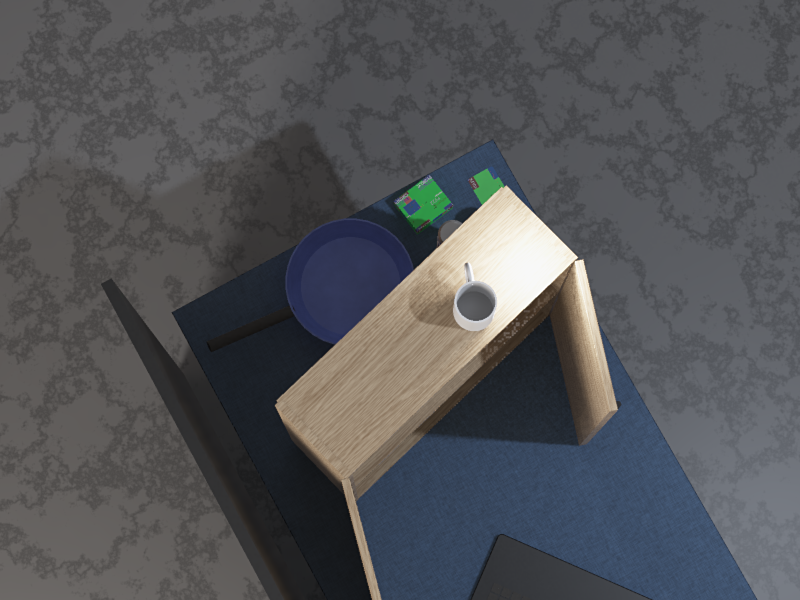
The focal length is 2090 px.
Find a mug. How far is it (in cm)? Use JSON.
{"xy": [474, 303], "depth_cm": 332.8}
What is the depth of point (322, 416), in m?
3.301
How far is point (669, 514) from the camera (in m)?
3.829
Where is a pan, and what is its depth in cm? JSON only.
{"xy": [334, 280], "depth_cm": 389.6}
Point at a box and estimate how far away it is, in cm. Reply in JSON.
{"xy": [423, 204], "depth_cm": 389.6}
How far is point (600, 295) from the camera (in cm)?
465.5
